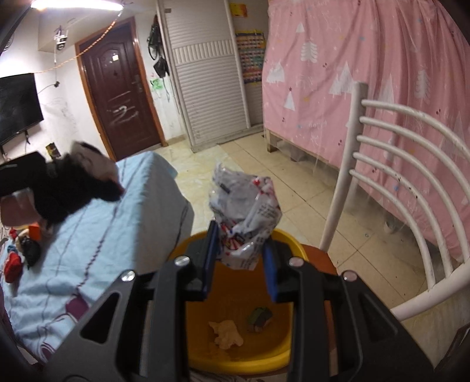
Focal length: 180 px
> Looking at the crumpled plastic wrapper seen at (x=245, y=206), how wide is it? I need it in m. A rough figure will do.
0.04
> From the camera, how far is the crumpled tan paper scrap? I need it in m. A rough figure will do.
0.30
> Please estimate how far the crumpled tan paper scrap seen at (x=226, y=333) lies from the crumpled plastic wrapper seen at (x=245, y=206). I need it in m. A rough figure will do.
0.37
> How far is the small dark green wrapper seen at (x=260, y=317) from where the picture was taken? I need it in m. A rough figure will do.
0.32
